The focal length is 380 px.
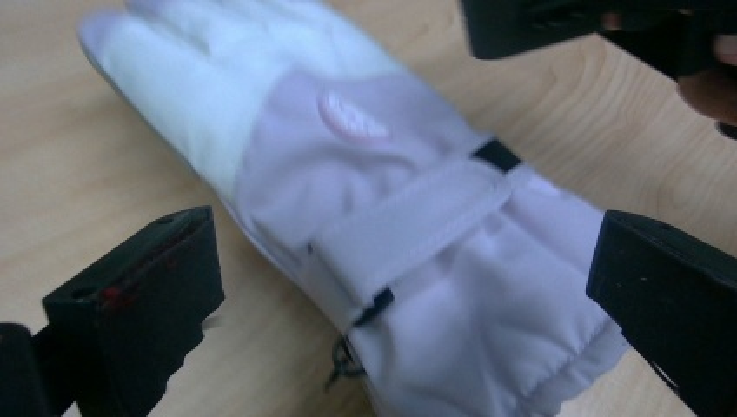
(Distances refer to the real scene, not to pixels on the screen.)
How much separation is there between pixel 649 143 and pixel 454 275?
0.784ft

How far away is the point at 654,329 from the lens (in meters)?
0.07

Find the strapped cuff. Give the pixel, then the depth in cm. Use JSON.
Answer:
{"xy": [487, 294], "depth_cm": 12.0}

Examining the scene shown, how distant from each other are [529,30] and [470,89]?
157 millimetres

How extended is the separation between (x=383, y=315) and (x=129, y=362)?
7.0 centimetres

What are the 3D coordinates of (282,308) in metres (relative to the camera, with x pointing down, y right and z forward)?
(0.045, -0.039, 0.169)

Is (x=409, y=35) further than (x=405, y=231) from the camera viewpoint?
Yes

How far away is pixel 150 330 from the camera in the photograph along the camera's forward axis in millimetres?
60

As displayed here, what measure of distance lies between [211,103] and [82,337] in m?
0.11

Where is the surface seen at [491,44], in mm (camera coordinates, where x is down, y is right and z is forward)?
(-55, 41, 125)

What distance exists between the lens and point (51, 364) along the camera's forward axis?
50mm

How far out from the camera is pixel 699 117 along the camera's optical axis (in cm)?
29.5

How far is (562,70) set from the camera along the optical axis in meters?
0.30

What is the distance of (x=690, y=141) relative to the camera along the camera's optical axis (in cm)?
27.7

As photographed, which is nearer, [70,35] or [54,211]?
[54,211]

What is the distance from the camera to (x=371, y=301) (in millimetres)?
109

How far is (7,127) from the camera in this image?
0.20 metres

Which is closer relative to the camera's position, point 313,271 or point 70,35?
point 313,271
